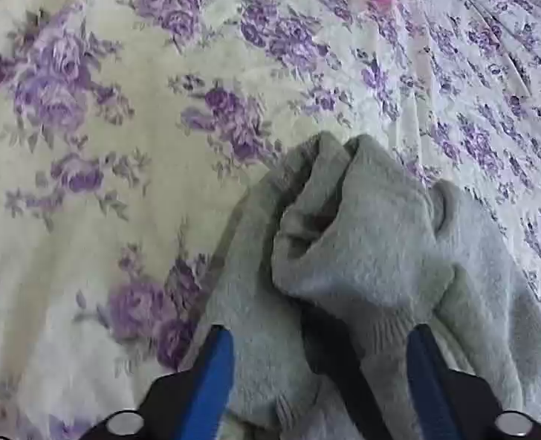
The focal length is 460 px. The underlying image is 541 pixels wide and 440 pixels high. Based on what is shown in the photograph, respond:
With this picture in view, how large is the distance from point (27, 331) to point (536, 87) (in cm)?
74.4

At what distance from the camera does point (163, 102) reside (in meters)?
0.20

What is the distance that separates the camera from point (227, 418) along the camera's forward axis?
0.15 m

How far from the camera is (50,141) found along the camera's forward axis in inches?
6.17

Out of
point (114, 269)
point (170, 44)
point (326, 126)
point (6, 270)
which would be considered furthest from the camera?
point (326, 126)

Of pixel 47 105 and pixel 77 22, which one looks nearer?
pixel 47 105

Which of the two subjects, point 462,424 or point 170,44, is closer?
point 462,424

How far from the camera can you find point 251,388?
14.3cm

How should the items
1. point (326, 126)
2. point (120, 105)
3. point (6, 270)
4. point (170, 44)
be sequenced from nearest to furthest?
point (6, 270) < point (120, 105) < point (170, 44) < point (326, 126)

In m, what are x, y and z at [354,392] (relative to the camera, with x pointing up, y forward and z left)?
(-0.057, 0.143, -0.027)

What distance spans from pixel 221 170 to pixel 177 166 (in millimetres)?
21

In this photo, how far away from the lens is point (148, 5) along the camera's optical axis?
21.8cm

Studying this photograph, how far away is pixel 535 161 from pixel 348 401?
0.56m

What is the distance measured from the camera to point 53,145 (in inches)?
6.17

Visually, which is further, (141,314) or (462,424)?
(141,314)

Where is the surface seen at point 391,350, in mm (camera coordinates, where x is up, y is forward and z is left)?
(-42, 138, -38)

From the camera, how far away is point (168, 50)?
0.700 ft

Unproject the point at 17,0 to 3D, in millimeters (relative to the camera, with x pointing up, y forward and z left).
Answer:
(98, 168, 118)

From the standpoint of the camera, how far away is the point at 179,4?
23.1 centimetres

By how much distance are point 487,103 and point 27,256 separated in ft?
1.77

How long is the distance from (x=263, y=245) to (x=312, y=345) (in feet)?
0.13

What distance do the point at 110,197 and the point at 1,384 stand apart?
78 millimetres

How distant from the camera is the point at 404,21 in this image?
435 mm
